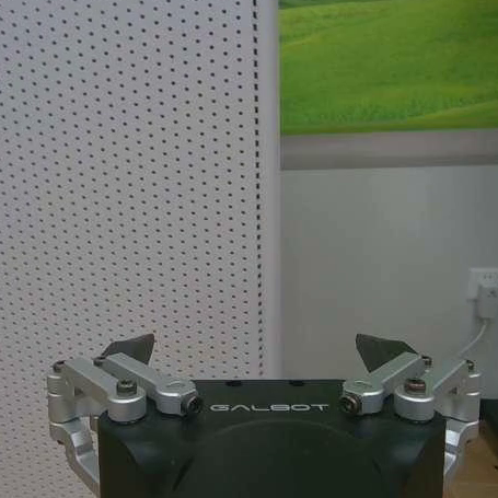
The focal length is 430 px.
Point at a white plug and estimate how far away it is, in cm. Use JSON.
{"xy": [488, 300], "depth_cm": 106.6}
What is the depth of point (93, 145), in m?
0.583
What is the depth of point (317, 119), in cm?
104.0
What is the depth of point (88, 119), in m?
0.575
